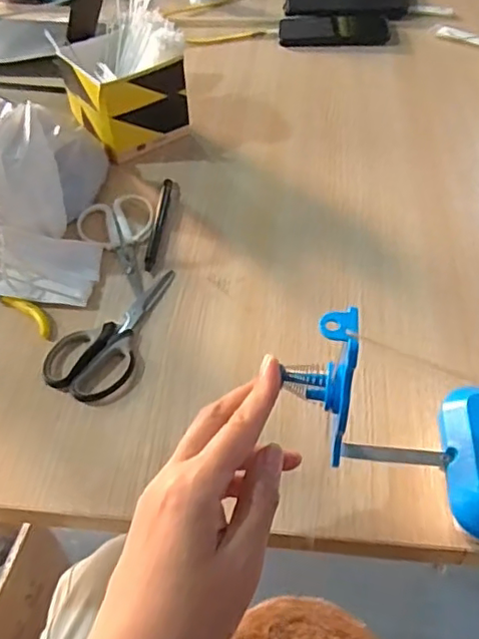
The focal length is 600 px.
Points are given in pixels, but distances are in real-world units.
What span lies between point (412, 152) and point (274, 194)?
17.6 centimetres

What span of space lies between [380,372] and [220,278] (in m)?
0.169

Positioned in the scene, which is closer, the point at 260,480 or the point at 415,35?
the point at 260,480

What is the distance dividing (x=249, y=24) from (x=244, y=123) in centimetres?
29.1

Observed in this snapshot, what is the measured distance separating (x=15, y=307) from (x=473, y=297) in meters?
0.406

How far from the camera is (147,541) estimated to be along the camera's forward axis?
0.286 meters

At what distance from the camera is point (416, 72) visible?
79.3cm

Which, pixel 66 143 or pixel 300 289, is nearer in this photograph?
pixel 300 289

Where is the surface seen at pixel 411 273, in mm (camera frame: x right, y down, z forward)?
(159, -43, 551)

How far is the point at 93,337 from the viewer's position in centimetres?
50.0

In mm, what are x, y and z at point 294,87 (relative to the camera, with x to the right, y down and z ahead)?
(74, -313, 795)

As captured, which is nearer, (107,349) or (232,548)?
(232,548)

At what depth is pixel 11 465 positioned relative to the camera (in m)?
0.438

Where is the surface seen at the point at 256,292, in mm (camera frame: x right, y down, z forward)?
(15, -25, 539)

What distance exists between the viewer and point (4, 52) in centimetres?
83.6

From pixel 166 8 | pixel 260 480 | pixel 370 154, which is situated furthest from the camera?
pixel 166 8

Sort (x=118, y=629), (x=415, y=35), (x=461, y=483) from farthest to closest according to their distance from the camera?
(x=415, y=35) → (x=461, y=483) → (x=118, y=629)

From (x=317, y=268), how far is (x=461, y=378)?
6.37 inches

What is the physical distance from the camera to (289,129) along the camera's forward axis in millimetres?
719

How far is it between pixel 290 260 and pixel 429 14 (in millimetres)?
604

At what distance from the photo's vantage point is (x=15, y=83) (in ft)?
2.128

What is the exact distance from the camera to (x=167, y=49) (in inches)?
24.49

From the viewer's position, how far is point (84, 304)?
522 millimetres
